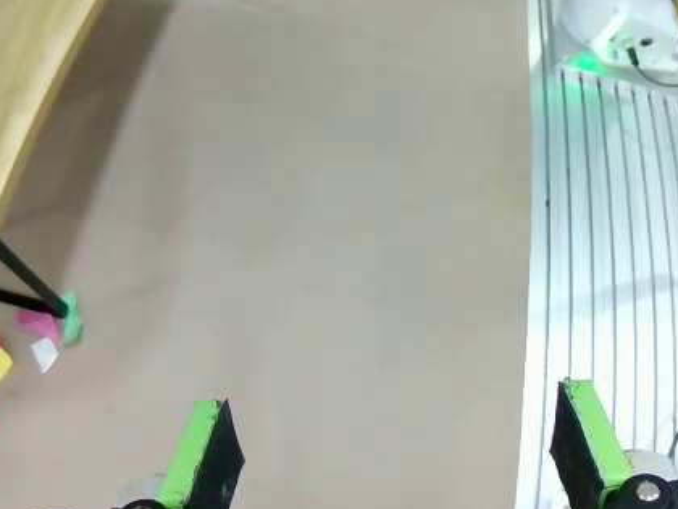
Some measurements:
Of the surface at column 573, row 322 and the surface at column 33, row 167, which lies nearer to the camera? The closer one is the surface at column 33, row 167.
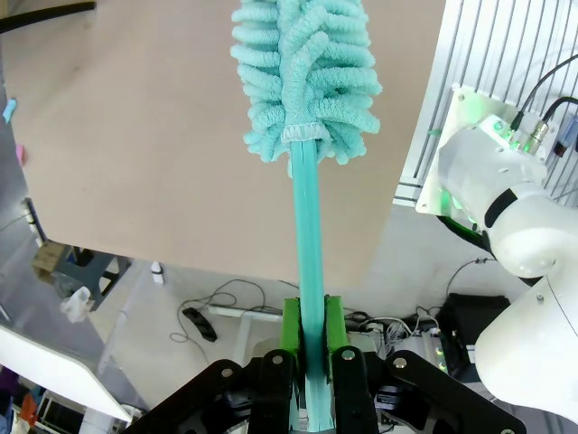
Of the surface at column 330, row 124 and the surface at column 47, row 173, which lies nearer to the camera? The closer one is the surface at column 330, row 124.
